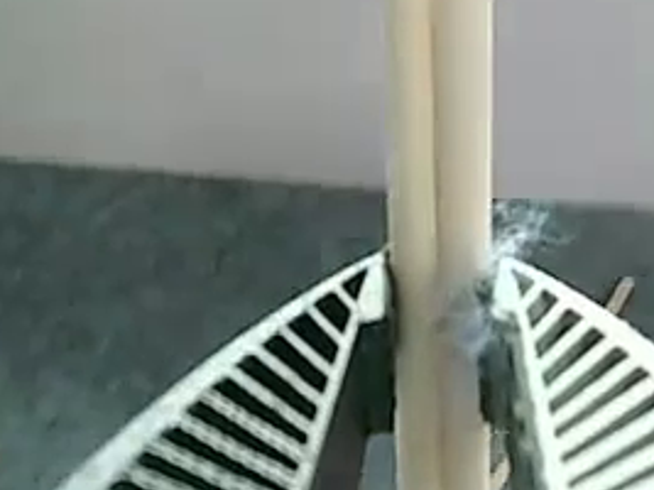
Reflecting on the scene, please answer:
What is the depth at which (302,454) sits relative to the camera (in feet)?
0.333

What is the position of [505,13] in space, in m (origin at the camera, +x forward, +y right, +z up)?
(0.411, 0.067, 0.088)

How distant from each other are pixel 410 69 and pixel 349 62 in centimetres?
32.4

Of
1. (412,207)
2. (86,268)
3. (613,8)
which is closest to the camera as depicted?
(412,207)

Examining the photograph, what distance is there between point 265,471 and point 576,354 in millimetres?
33

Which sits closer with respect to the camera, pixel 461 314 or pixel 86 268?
pixel 461 314

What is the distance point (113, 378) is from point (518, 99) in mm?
191

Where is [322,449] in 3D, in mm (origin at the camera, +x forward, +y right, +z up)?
(103, 0, -18)

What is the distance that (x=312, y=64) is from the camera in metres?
0.439

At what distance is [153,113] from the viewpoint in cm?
46.6

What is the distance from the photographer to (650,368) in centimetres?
10.4

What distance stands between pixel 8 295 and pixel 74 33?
0.346 feet

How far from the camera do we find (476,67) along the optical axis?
4.57 inches

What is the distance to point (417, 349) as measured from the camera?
0.132m

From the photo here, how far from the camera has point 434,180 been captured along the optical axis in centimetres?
12.3

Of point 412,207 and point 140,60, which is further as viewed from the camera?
point 140,60

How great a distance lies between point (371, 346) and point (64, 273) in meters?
0.359

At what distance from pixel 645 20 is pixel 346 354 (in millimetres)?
332

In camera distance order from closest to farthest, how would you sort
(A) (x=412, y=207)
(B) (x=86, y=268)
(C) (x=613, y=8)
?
(A) (x=412, y=207) < (C) (x=613, y=8) < (B) (x=86, y=268)

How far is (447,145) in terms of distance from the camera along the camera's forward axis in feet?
0.395

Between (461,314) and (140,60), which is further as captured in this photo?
(140,60)

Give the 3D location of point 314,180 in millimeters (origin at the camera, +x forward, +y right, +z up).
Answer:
(495, -6, 29)

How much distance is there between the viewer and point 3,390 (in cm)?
43.3
